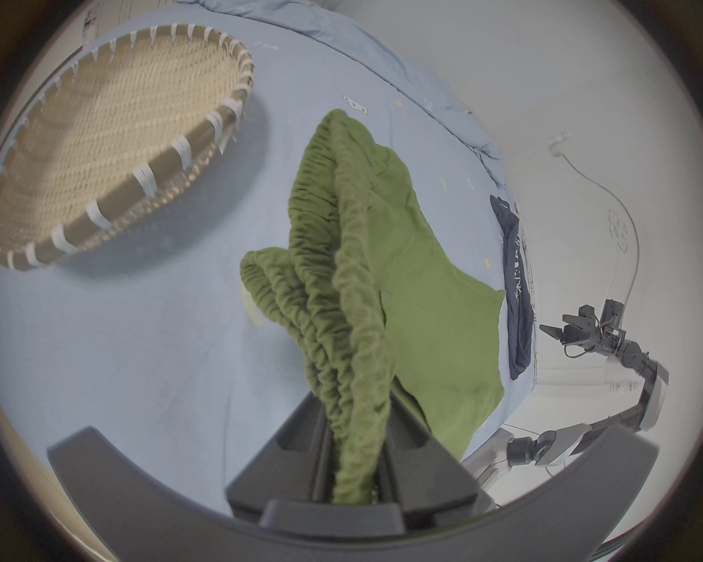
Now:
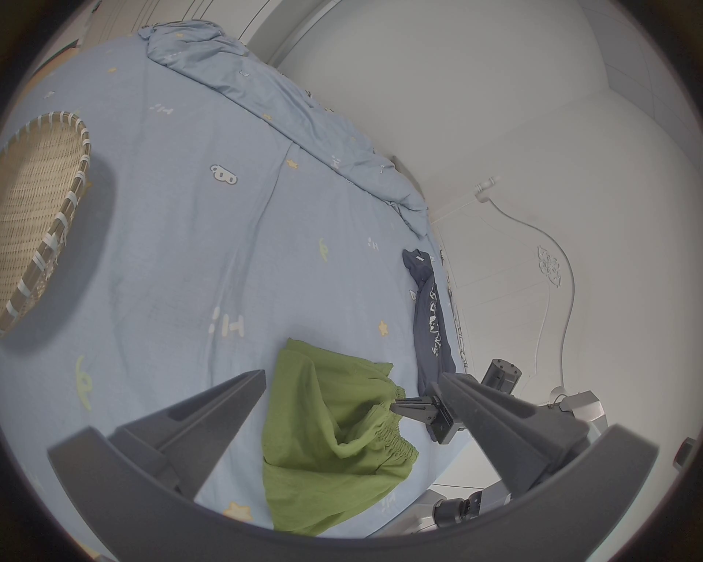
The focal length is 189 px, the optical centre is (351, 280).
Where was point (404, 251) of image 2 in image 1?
[492, 197]
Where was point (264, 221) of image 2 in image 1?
[400, 150]
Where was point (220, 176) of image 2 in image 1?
[353, 105]
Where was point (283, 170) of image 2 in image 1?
[395, 108]
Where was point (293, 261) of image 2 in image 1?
[428, 188]
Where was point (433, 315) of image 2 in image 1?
[517, 262]
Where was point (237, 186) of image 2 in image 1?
[370, 116]
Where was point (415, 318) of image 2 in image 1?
[504, 261]
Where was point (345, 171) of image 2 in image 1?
[437, 114]
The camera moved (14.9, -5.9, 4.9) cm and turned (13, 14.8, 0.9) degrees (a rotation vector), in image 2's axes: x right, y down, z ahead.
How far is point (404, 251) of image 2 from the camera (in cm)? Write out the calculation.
Match in image 1: (492, 197)
Lens distortion: too large to triangulate
Depth ≈ 68.2 cm
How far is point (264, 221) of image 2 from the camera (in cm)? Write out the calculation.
Match in image 1: (400, 150)
Lens distortion: too large to triangulate
Depth ≈ 29.8 cm
